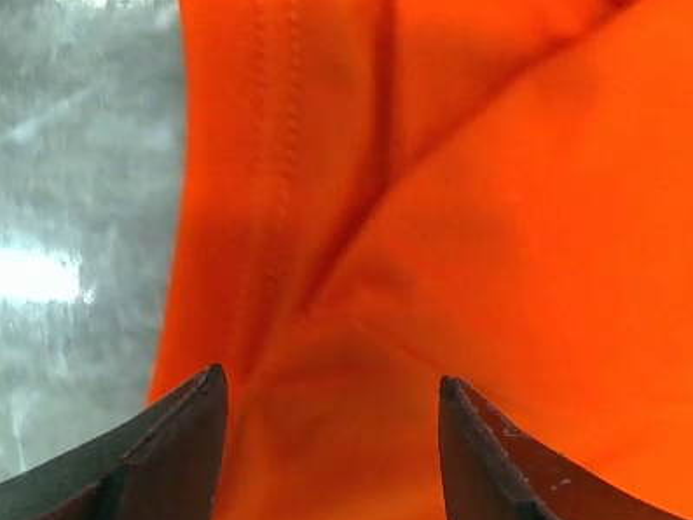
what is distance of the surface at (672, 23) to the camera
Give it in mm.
180 mm

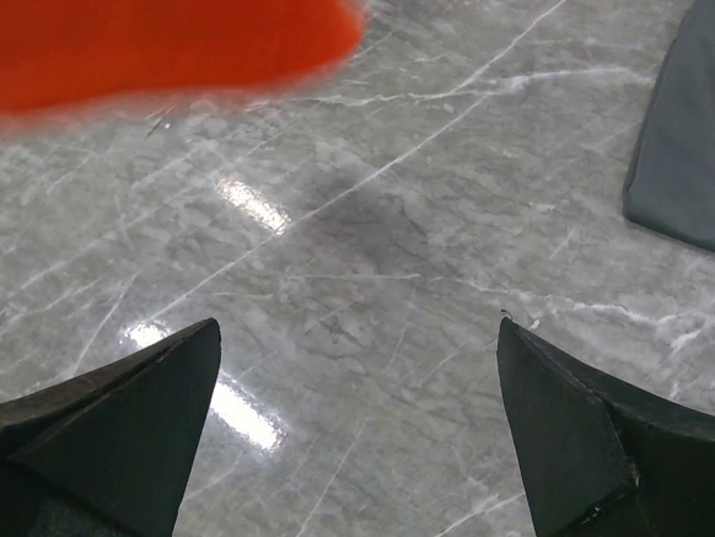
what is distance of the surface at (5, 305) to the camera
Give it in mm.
384 mm

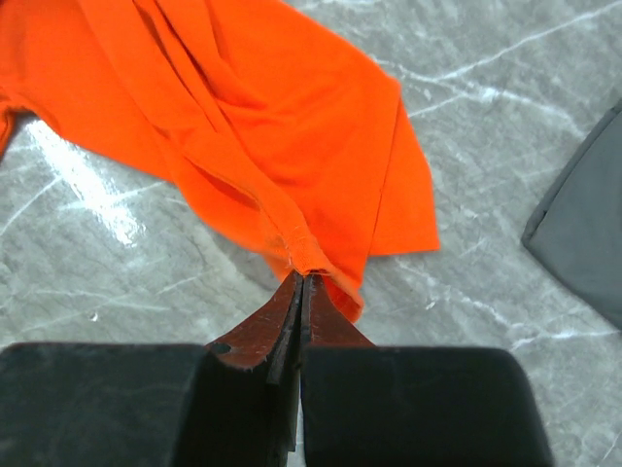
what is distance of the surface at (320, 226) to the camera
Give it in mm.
284 mm

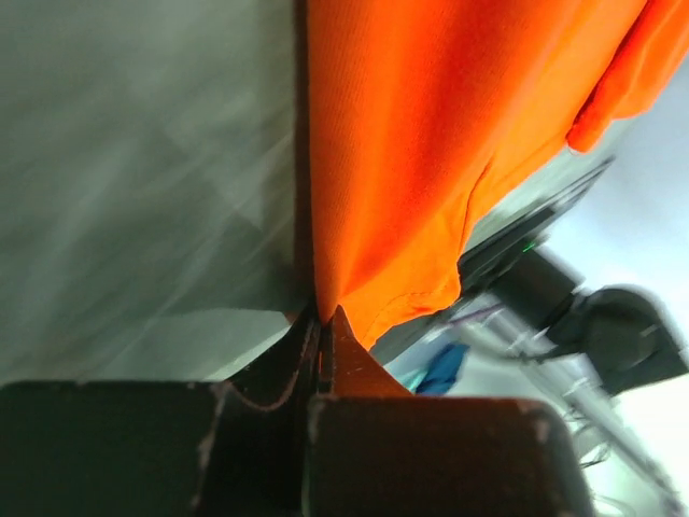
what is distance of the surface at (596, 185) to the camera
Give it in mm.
561 mm

